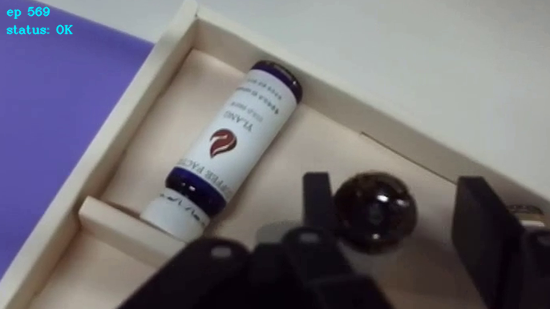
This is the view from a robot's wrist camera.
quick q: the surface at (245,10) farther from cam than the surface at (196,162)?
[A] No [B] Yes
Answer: B
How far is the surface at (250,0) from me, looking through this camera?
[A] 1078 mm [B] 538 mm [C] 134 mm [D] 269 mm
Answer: D
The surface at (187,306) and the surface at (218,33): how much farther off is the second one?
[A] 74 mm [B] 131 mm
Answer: B
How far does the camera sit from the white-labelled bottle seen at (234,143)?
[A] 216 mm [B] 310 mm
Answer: A
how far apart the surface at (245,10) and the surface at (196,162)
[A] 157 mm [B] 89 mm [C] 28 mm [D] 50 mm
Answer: B
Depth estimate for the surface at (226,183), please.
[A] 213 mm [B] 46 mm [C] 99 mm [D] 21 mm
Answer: A
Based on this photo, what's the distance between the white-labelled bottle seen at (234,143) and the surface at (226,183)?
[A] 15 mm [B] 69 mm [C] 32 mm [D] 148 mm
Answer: A
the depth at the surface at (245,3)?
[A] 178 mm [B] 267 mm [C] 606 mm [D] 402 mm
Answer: B
